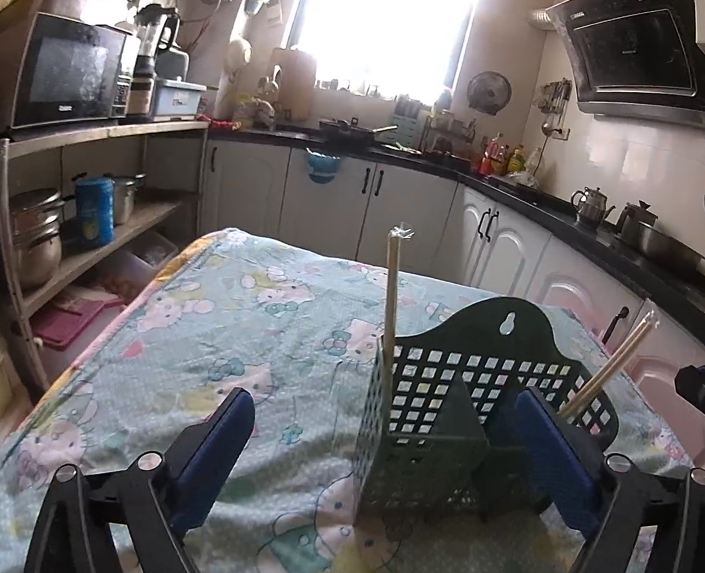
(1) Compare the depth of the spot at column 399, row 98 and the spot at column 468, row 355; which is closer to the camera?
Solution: The spot at column 468, row 355, by the look of it.
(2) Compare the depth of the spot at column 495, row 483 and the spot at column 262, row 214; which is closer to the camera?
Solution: The spot at column 495, row 483, by the look of it.
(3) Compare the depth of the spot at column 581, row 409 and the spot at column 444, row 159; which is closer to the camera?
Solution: The spot at column 581, row 409, by the look of it.
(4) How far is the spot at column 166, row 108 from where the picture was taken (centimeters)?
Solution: 106.1 cm, roughly.
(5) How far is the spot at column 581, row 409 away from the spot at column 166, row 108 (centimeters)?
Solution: It's about 149.6 cm.
